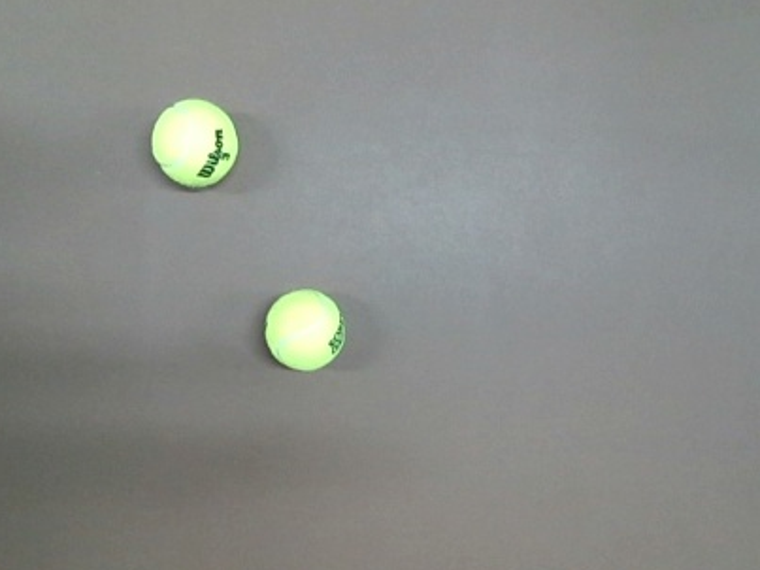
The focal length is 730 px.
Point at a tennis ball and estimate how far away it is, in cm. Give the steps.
Position in the image: (197, 144)
Opposite edges: (163, 111), (226, 174)
Apparent size = √((226 - 163)² + (174 - 111)²) = 89 px
Real size ≈ 6.7 cm
Depth = focal length × real size / apparent size = 730 × 6.7 / 89 = 55.0 cm
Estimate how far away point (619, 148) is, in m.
0.672
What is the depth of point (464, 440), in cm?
68.0
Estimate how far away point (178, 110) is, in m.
0.570
